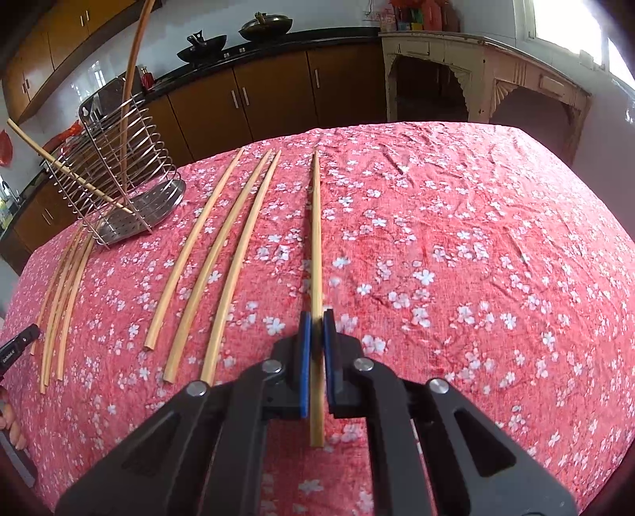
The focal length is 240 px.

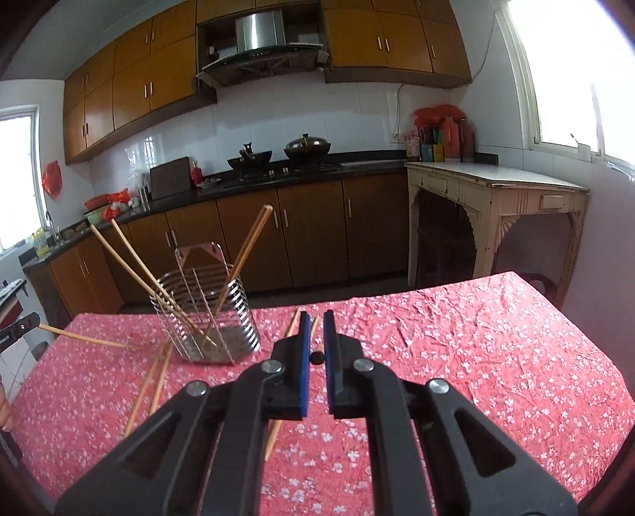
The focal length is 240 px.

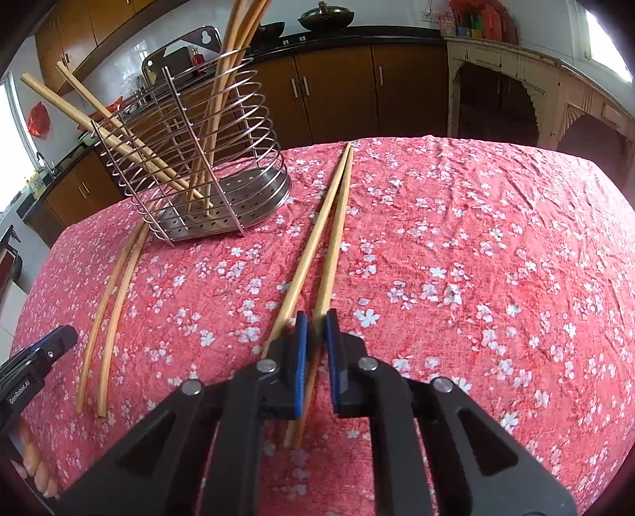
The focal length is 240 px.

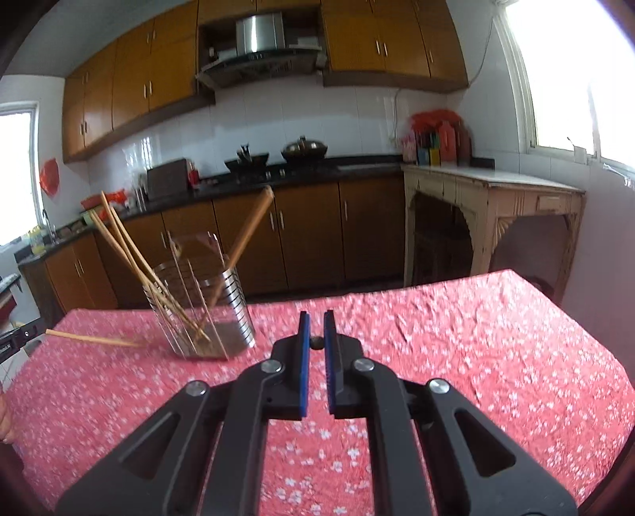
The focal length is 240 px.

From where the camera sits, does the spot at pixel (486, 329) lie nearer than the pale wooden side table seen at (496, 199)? yes
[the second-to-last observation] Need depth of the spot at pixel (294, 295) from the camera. 142 mm
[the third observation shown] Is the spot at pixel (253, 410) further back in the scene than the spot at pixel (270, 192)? no
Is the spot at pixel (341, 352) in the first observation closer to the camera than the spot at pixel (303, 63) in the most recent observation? yes
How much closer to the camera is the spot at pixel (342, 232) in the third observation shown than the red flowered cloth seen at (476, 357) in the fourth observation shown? 97 mm
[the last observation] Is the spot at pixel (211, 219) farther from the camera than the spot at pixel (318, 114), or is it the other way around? the spot at pixel (318, 114)
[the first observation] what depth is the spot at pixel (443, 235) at 160 mm
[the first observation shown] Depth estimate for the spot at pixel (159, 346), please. 131 mm
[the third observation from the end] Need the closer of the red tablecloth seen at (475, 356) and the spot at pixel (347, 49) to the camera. the red tablecloth seen at (475, 356)
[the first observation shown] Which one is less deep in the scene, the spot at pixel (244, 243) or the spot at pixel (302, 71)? the spot at pixel (244, 243)
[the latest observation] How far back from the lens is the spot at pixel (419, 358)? 292 mm
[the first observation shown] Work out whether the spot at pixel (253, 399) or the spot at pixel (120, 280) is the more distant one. the spot at pixel (120, 280)
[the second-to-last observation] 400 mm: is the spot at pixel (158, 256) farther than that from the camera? no
